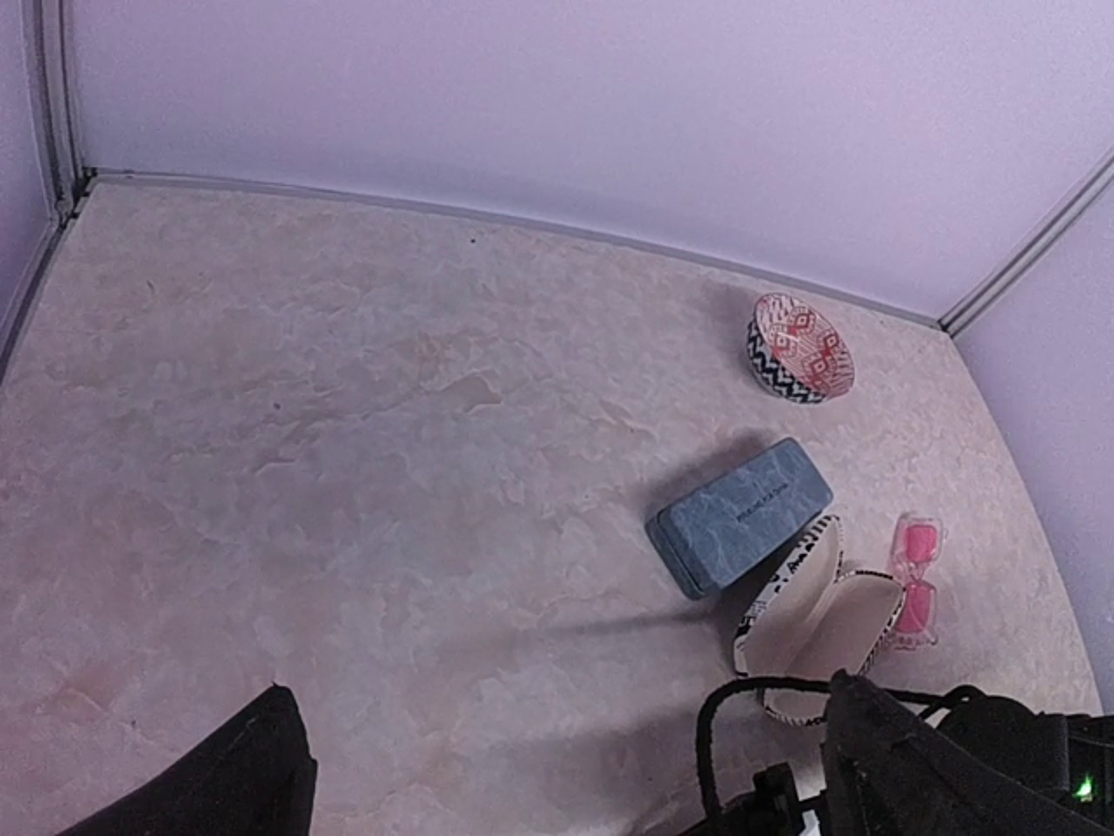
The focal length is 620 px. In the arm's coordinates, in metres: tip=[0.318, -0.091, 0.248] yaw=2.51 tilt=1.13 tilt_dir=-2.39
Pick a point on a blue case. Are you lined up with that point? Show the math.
Blue case: at (740, 516)
Where the gripper would land if it went straight down: (391, 776)
Offset right in the picture ≈ 0.216 m
Offset up in the picture ≈ 0.175 m
Picture right, in the arm's axes = (cos(yaw), sin(yaw)) = (cos(2.51), sin(2.51)) = (-0.807, 0.590)
Picture up, in the arm's axes = (-sin(yaw), cos(yaw)) = (-0.590, -0.807)
Move = offset right × picture right + offset up × picture up = 0.216 × (-0.807, 0.590) + 0.175 × (-0.590, -0.807) = (-0.278, -0.014) m
Goal = tip + move = (0.318, -0.091) + (-0.278, -0.014) = (0.040, -0.105) m
Length of the move = √((-0.278)² + (-0.014)²) = 0.278 m
Lined up (within 0.02 m)? 0.278 ≥ 0.02, so no
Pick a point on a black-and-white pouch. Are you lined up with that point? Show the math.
Black-and-white pouch: at (815, 613)
Where the gripper would land if it went straight down: (391, 776)
Offset right in the picture ≈ 0.307 m
Offset up in the picture ≈ 0.119 m
Picture right, in the arm's axes = (cos(yaw), sin(yaw)) = (cos(2.51), sin(2.51)) = (-0.807, 0.590)
Picture up, in the arm's axes = (-sin(yaw), cos(yaw)) = (-0.590, -0.807)
Move = offset right × picture right + offset up × picture up = 0.307 × (-0.807, 0.590) + 0.119 × (-0.590, -0.807) = (-0.318, 0.085) m
Goal = tip + move = (0.318, -0.091) + (-0.318, 0.085) = (0.000, -0.006) m
Length of the move = √((-0.318)² + 0.085²) = 0.329 m
Lined up (within 0.02 m)? 0.329 ≥ 0.02, so no
